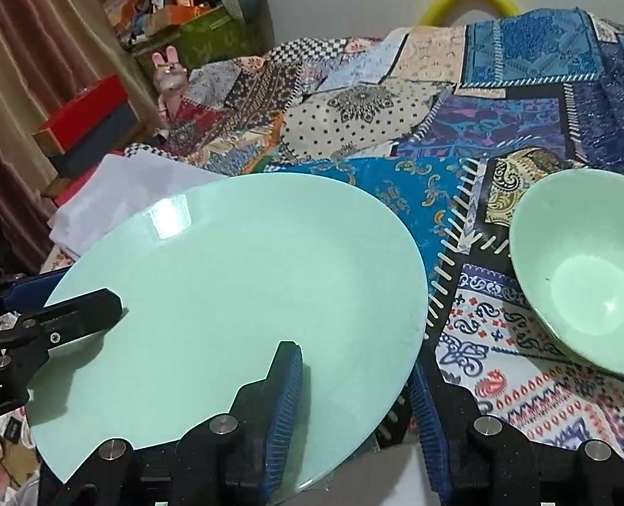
Seen from the camera, of the spot at pixel [265, 17] and the spot at pixel [117, 216] the further one is the spot at pixel [265, 17].
The actual distance between the spot at pixel [100, 344] and the spot at pixel [401, 144] is close to 361mm.
The spot at pixel [100, 344] lies at roughly 154mm from the camera.
In the depth comparison of the spot at pixel [458, 299] and the spot at pixel [416, 167], the closer one is the spot at pixel [458, 299].
The distance separating the spot at pixel [416, 167] and the spot at pixel [117, 216] is roughly 624mm.
Between the spot at pixel [221, 454] and the spot at pixel [401, 144], the greater distance from the camera belongs to the spot at pixel [401, 144].
